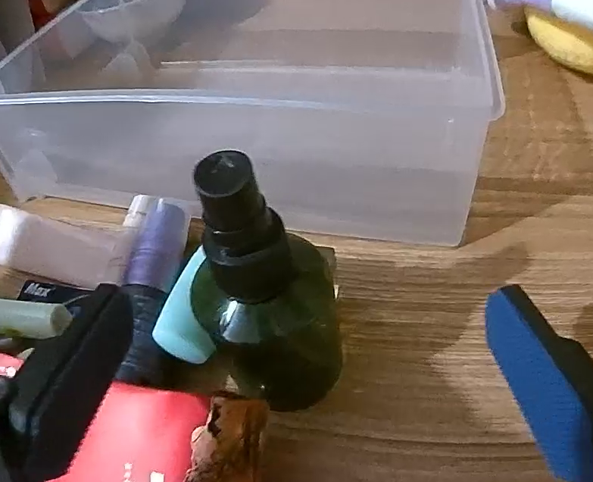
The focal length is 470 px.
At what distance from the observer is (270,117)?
160 millimetres

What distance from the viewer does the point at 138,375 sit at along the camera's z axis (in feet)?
0.492

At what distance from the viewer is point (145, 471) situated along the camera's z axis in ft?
0.373

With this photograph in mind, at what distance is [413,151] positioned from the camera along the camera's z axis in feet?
0.517

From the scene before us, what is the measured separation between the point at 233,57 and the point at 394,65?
11.7 cm

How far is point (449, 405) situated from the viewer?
0.495ft

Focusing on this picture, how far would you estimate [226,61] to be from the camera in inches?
12.69

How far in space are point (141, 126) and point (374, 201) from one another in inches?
3.95

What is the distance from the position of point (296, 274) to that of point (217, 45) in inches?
9.68

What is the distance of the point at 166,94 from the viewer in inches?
6.57

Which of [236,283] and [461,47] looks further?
[461,47]

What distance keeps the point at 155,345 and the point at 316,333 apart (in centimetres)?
6.3

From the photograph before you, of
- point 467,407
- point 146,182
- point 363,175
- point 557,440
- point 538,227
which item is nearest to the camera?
point 557,440

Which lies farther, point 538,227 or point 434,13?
point 434,13

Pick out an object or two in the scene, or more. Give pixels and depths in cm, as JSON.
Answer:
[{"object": "upright dark green spray bottle", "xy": [270, 292], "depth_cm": 12.2}, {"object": "red foil packet", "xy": [134, 474], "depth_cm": 11.4}, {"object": "translucent plastic bin", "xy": [240, 126], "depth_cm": 16.8}]

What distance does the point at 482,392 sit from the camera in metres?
0.151

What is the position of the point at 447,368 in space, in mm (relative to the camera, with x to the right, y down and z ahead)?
(54, 48, 160)

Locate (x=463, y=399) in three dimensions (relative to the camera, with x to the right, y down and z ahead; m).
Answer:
(0.058, 0.057, 0.151)
